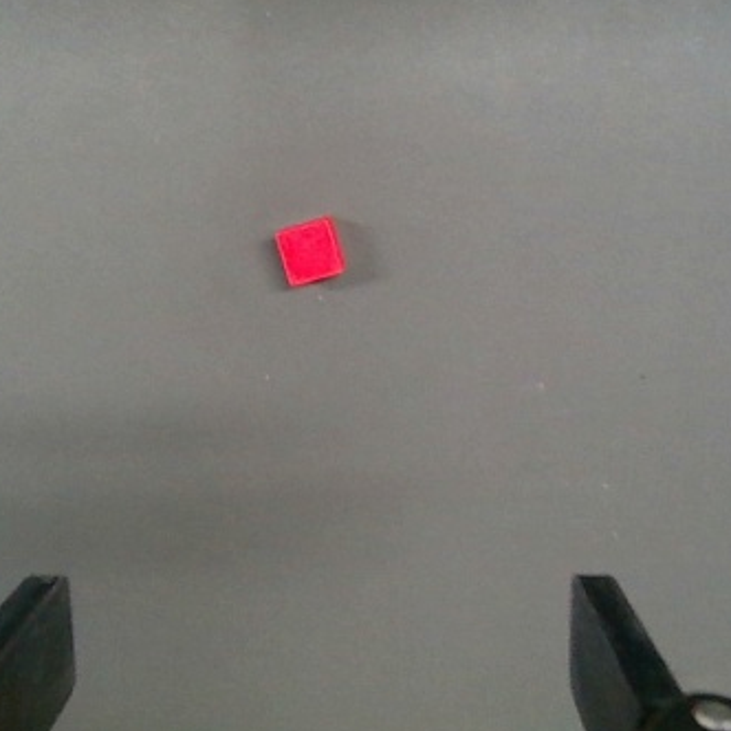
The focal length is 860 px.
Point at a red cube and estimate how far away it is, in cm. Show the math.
Pixel: (307, 247)
Edges: (283, 260), (340, 243)
Span in pixels = √((340 − 283)² + (260 − 243)²) = 59 px
True span ≈ 4.0 cm
Depth = focal length × true span ÷ span in pixels = 860 × 4.0 ÷ 59 = 58.3 cm
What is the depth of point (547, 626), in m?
0.617
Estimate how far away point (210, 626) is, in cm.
62.4
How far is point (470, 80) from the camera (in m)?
0.564
